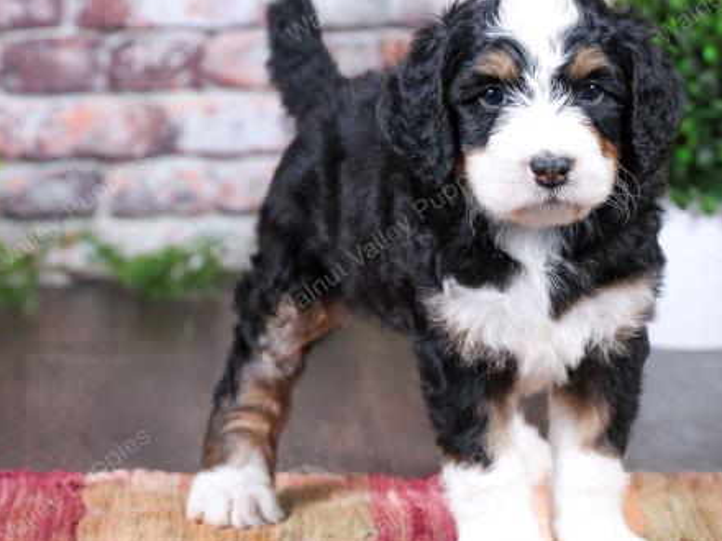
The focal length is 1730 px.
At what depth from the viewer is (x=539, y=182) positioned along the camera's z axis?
8.78 ft

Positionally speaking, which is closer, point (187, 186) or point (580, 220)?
point (580, 220)

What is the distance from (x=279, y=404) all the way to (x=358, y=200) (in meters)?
0.51

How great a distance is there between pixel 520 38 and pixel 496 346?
1.72 ft

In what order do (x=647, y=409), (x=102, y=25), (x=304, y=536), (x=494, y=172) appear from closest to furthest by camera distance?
(x=494, y=172), (x=304, y=536), (x=647, y=409), (x=102, y=25)

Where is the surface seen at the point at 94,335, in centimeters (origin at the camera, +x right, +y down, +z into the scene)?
(-75, 18, 487)

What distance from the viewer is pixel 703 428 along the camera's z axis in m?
4.08

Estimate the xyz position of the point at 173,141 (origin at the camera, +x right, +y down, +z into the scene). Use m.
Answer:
(-0.58, -0.40, 5.34)

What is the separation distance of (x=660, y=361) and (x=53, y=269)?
6.32ft

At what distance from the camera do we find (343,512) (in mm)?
3416

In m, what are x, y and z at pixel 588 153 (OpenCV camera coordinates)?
(0.36, -0.18, 2.71)

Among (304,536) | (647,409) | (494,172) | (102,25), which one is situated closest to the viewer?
(494,172)

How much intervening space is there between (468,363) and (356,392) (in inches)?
56.8

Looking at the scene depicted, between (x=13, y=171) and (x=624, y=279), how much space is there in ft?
9.33

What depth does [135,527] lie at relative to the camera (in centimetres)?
332

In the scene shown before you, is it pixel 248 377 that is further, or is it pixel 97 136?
pixel 97 136

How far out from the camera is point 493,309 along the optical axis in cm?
293

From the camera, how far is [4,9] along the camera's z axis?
521 cm

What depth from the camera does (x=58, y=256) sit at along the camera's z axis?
5.41 m

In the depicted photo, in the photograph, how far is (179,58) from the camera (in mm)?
5276

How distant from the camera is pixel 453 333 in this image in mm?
2937

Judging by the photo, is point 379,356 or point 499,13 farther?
point 379,356

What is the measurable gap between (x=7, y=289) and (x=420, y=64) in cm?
259
